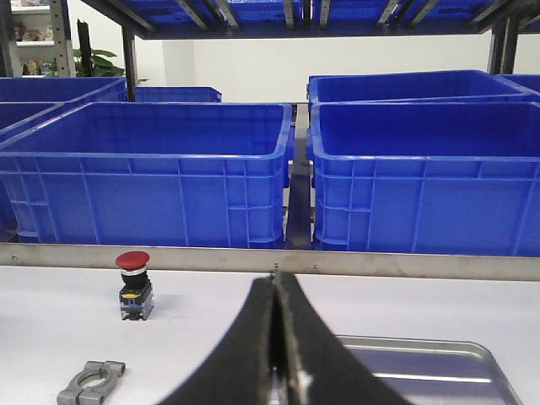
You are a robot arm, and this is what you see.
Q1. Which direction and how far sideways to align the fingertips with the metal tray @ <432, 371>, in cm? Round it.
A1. Measured left/right from the fingertips, the metal tray @ <432, 371> sits 16 centimetres right.

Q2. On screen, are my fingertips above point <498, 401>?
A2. Yes.

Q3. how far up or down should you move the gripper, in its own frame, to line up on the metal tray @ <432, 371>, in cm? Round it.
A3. In the gripper frame, the vertical correction needed to align with the metal tray @ <432, 371> is 23 centimetres down.

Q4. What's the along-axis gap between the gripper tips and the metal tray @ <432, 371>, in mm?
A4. To be level with the metal tray @ <432, 371>, the gripper must still advance 224 millimetres.

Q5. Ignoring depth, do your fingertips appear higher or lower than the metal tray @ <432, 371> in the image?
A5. In the image, the fingertips appear higher than the metal tray @ <432, 371>.

